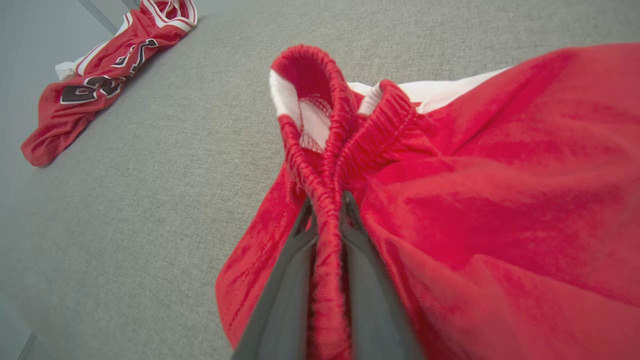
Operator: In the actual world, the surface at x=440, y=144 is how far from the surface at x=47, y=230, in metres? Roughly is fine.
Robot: 0.38 m
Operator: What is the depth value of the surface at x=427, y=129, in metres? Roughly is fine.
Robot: 0.12 m
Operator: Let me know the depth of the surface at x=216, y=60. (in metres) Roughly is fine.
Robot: 0.27 m
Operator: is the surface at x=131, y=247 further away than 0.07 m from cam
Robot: Yes
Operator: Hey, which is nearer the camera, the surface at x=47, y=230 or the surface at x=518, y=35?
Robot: The surface at x=518, y=35
